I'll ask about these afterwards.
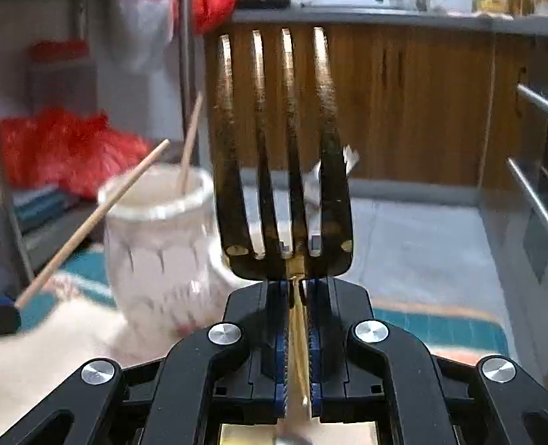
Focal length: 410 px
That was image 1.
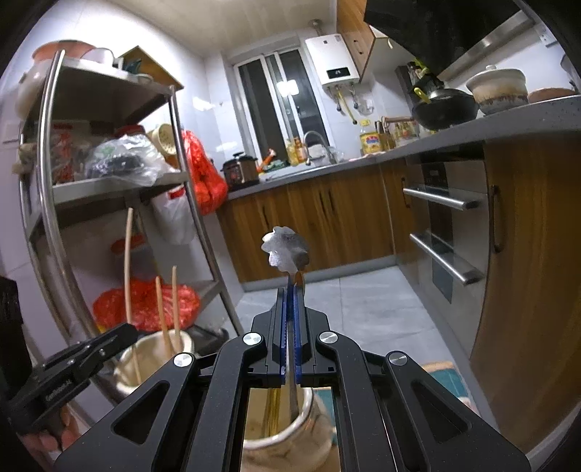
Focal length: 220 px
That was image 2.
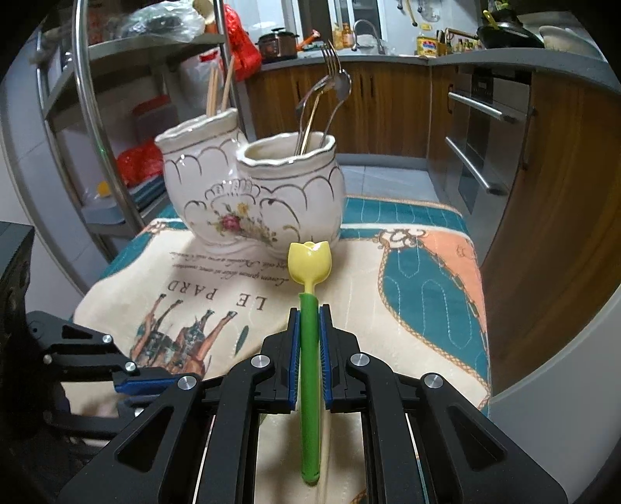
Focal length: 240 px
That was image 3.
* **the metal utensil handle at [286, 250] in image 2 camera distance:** 133 mm
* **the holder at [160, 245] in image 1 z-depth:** 251 mm
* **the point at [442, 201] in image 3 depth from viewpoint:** 1079 mm
